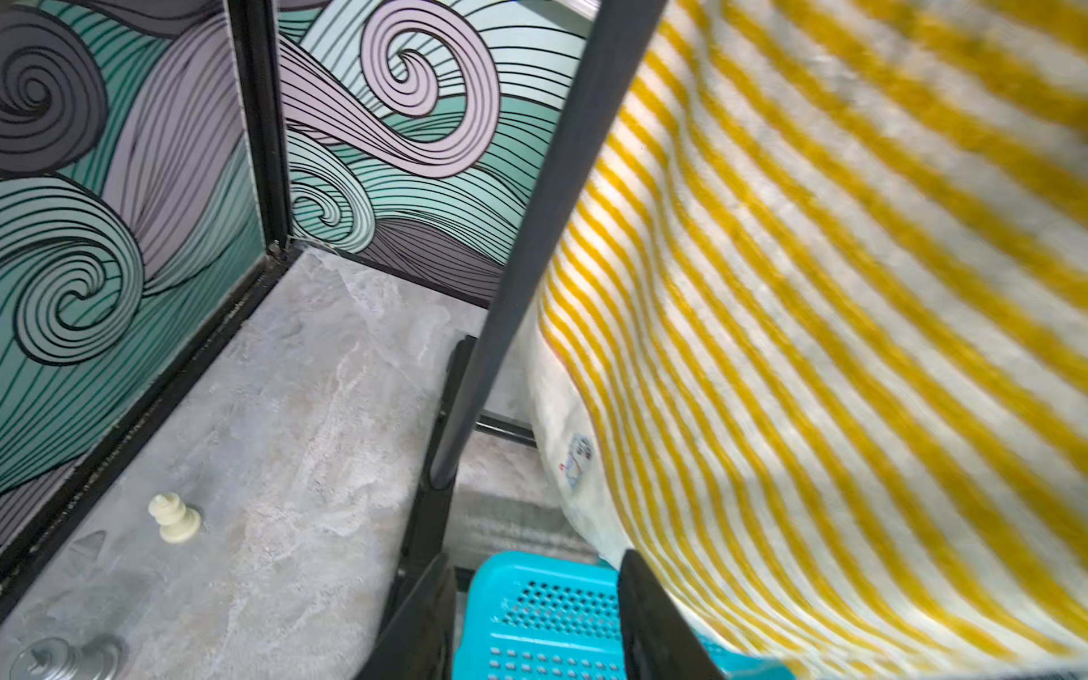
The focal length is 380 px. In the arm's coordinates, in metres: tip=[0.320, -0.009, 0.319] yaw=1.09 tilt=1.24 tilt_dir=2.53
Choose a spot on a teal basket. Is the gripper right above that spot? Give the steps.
Teal basket: at (542, 615)
Where the gripper would land: (405, 677)
Gap right in the image ~ 0.108 m
Gap up in the image ~ 0.042 m
Image right, in the arm's axes = (cos(yaw), sin(yaw)) = (cos(1.09), sin(1.09)) = (0.462, 0.887)
Image up, in the arm's axes = (-sin(yaw), cos(yaw)) = (-0.887, 0.462)
Move = gap right * image right + gap up * image up = 0.108 * (0.462, 0.887) + 0.042 * (-0.887, 0.462) = (0.013, 0.115) m
Target = tip + move = (0.320, -0.009) + (0.013, 0.115) = (0.333, 0.106) m
Length of the move = sqrt(0.013**2 + 0.115**2) = 0.116 m
Lined up (within 0.02 m)? 0.116 >= 0.02, so no
